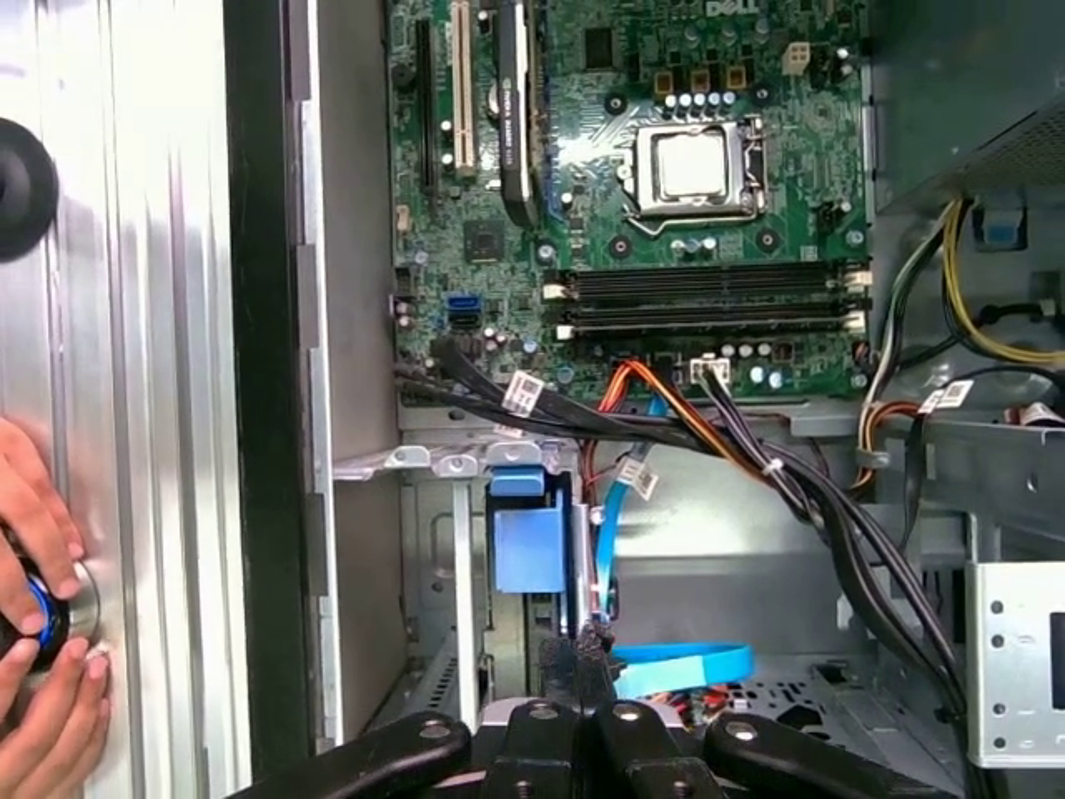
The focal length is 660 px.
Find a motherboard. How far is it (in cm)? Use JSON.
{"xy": [629, 175], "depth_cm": 34.1}
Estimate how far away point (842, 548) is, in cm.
25.2
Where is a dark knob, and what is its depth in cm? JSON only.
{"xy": [27, 170], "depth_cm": 38.3}
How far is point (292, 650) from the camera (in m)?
0.197
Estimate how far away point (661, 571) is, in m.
0.361
